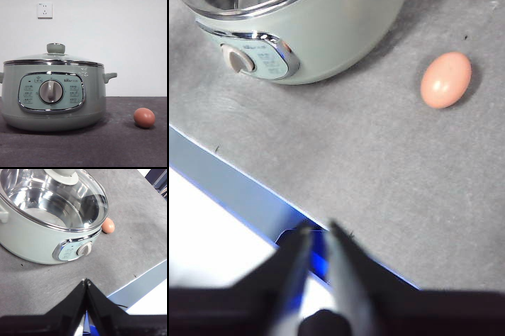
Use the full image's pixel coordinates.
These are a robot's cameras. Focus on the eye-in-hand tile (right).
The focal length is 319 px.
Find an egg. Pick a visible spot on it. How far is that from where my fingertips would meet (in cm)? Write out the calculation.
Where the fingertips would meet: pixel (319, 226), depth ≈ 13.4 cm
Egg: pixel (447, 79), depth ≈ 30.6 cm
Forward = object depth - fingertip depth = 30.6 - 13.4 = 17.2 cm
Right of the fingertips ≈ 12.2 cm
Down from the fingertips ≈ -10.7 cm
Total distance = sqrt(forward^2 + right^2 + down^2) = sqrt(17.2^2 + 12.2^2 + (-10.7)^2) = 23.6 cm
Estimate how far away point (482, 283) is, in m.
0.28
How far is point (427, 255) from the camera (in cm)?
30.0
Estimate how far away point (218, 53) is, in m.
0.48
